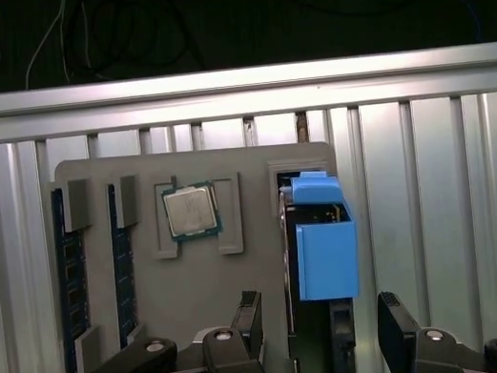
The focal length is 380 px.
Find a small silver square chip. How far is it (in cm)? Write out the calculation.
Location: (190, 205)
Endpoints: (185, 187), (196, 233)
Apparent span = √((196 - 185)² + (233 - 187)²) = 47 px
True span ≈ 3.4 cm
Depth = focal length · true span / apparent span = 380 · 3.4 / 47 = 27.5 cm
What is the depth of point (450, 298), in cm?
29.1
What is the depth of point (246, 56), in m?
1.079
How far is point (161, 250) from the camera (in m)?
0.270
